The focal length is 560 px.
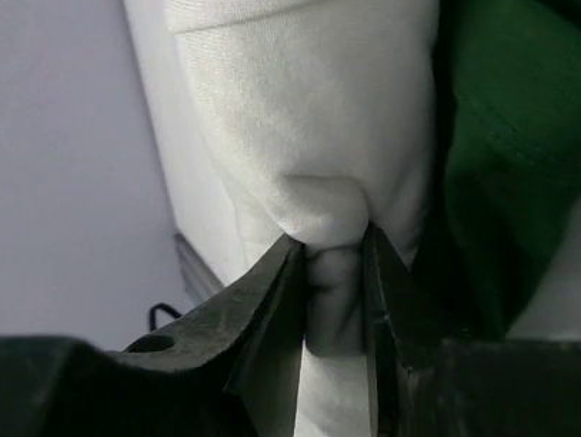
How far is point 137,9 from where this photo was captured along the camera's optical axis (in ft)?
1.72

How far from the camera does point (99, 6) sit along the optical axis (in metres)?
0.57

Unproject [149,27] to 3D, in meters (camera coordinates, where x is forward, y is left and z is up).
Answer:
(0.497, 0.123, 0.168)

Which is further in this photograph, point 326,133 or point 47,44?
point 47,44

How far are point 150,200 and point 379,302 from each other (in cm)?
57.8

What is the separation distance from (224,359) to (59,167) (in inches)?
23.00

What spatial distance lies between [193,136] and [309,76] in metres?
0.35

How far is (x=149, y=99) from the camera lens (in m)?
0.61

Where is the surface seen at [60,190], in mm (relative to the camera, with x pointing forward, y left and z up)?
(611, 236, 30)

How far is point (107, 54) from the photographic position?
23.21 inches

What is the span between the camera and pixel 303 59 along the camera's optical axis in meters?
0.11

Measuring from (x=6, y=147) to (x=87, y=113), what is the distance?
0.08 meters

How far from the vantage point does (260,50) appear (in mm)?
110

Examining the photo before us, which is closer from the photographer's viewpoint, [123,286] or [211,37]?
[211,37]

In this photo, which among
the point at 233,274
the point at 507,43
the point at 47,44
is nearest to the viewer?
the point at 507,43

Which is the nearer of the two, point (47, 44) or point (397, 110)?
point (397, 110)

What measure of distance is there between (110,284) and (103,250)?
0.04 meters

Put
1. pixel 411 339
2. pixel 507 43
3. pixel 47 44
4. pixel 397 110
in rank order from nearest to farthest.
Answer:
pixel 411 339 < pixel 507 43 < pixel 397 110 < pixel 47 44

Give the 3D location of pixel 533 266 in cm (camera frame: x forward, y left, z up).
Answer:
(12.2, -5.5, -1.1)

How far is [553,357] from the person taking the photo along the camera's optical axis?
3.2 cm

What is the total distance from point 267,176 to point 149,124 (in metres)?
0.53

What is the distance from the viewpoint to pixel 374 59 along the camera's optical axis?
114 mm

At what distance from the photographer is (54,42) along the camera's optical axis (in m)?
0.57
